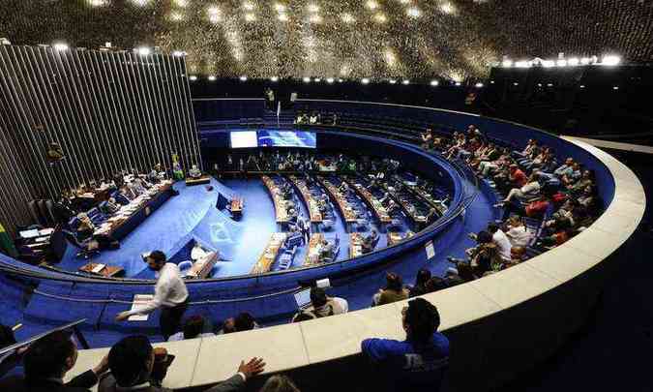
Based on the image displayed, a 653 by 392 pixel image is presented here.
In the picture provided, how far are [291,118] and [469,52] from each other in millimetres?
11351

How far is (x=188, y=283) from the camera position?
5254 millimetres

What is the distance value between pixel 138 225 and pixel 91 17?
1186cm

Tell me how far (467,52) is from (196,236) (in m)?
17.4

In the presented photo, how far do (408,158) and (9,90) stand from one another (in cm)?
1480

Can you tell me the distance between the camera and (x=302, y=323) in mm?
2164

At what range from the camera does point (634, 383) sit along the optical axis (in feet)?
8.68

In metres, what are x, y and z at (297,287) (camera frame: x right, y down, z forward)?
(-0.52, 1.64, 5.23)

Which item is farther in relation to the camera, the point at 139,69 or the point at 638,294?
the point at 139,69

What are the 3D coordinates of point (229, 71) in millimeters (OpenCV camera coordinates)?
(-6329, -8165, 19109)

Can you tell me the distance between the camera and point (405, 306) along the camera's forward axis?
2.28 meters

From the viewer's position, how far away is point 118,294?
5043 mm

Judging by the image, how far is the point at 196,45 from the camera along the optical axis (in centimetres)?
1848

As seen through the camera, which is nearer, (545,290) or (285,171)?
(545,290)

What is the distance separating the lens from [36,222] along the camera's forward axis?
30.6 ft

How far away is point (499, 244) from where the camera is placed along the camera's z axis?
4.89m

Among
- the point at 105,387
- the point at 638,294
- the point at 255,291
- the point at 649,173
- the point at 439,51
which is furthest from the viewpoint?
the point at 439,51

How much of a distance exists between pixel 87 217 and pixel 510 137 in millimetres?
15704

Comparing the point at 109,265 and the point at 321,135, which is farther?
the point at 321,135

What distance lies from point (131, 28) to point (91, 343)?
724 inches

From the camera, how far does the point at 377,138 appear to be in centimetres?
1628

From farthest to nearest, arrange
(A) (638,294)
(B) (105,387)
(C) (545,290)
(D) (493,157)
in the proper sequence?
1. (D) (493,157)
2. (A) (638,294)
3. (C) (545,290)
4. (B) (105,387)

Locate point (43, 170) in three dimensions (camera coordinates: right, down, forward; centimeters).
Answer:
(-951, -84, 980)
